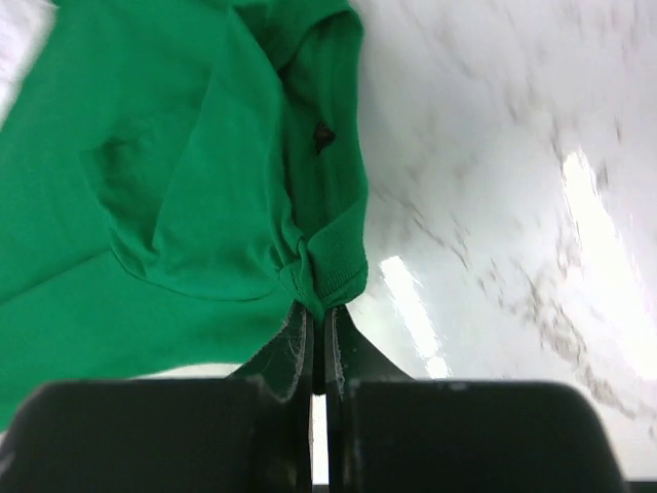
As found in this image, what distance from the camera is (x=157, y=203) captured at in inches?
11.57

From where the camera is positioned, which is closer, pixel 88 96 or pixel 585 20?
pixel 585 20

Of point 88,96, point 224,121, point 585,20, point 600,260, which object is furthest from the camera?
point 88,96

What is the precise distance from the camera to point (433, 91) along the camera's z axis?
0.738 ft

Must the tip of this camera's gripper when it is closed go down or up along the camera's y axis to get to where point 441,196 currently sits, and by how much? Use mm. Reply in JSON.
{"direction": "up", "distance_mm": 51}

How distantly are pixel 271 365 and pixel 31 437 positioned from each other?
0.06 metres

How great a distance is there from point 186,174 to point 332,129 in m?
0.11

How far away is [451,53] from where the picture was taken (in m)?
0.22

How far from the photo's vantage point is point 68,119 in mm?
326

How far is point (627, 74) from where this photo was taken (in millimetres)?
185

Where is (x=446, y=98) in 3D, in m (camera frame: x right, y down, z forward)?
(0.067, -0.083, 0.223)

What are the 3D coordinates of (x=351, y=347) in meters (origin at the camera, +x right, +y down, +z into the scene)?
(0.006, 0.023, 0.094)

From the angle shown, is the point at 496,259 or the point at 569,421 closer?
the point at 569,421

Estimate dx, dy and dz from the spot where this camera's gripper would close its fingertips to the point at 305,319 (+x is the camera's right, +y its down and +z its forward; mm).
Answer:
(-4, 0, -34)

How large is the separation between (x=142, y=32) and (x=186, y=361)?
0.803 feet

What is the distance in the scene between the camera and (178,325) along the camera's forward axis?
30.3 centimetres

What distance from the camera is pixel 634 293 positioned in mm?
206

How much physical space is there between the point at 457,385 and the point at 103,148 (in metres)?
0.35

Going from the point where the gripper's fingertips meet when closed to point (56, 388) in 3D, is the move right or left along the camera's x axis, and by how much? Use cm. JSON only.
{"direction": "left", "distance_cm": 2.1}

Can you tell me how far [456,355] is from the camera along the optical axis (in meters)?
0.26

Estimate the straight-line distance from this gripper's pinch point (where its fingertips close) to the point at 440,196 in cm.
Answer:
12.4

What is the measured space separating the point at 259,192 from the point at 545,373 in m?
0.20

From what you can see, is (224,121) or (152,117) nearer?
(224,121)

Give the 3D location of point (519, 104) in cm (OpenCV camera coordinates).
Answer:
(10.1, -7.5, 20.8)

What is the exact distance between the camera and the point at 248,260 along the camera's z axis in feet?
0.86

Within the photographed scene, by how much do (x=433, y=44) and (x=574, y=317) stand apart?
0.17 metres

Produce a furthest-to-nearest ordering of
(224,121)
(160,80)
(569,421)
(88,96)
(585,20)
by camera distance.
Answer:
(88,96), (160,80), (224,121), (585,20), (569,421)
